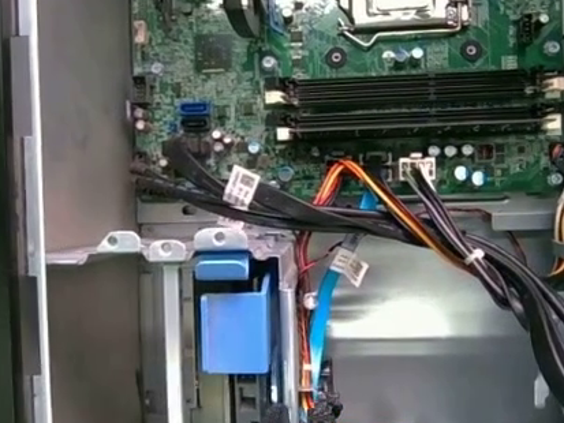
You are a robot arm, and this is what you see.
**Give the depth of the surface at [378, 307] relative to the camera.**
12.9 inches.

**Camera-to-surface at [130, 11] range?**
12.6 inches.

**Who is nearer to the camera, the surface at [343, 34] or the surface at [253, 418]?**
The surface at [253, 418].

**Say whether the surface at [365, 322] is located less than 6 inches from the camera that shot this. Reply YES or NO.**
NO.

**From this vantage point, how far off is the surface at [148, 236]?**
12.9 inches.

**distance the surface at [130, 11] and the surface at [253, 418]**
9.8 inches.

